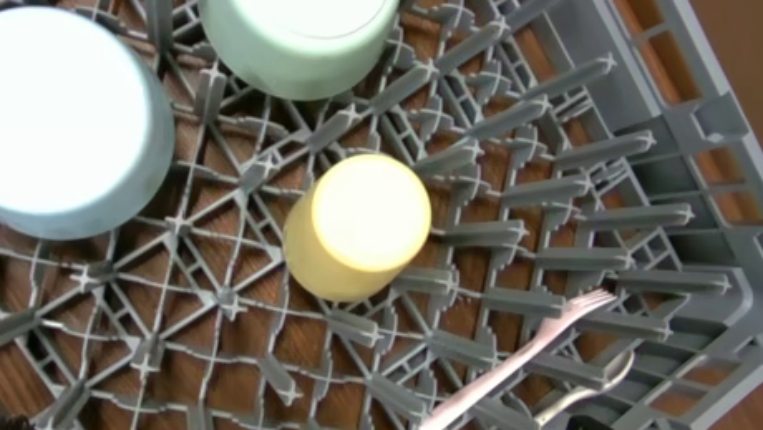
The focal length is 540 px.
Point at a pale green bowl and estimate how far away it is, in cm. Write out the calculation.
Position in the image: (301, 14)
Endpoints: (203, 27), (392, 27)
Apparent span = 392 - 203 = 189 px
True span ~ 10.5 cm
Distance = focal length * true span / apparent span = 540 * 10.5 / 189 = 30.0 cm
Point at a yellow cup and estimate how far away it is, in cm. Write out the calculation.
Position in the image: (355, 226)
Endpoints: (313, 184), (400, 271)
Apparent span = sqrt((400 - 313)**2 + (271 - 184)**2) = 123 px
True span ~ 5.8 cm
Distance = focal length * true span / apparent span = 540 * 5.8 / 123 = 25.5 cm
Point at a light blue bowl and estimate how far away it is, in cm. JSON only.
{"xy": [50, 120], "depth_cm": 24.7}
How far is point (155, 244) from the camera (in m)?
0.34
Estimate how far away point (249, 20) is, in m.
0.27
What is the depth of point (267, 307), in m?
0.36
